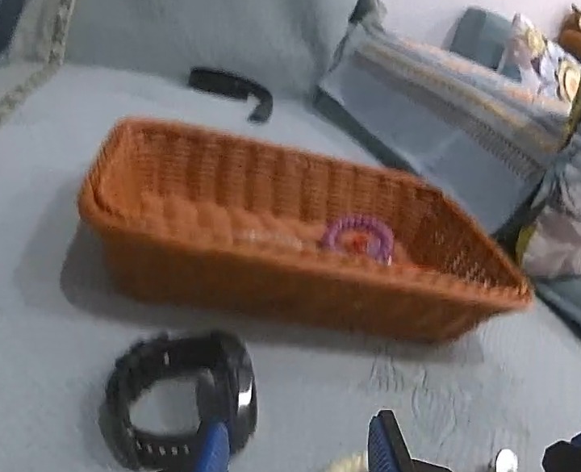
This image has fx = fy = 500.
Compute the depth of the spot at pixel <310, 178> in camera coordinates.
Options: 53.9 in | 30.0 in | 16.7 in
16.7 in

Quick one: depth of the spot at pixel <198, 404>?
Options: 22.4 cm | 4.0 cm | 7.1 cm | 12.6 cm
22.4 cm

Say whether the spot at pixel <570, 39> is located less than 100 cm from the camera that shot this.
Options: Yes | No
No

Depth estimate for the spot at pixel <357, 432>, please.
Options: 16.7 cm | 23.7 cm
23.7 cm

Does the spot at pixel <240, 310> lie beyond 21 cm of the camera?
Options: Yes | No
Yes

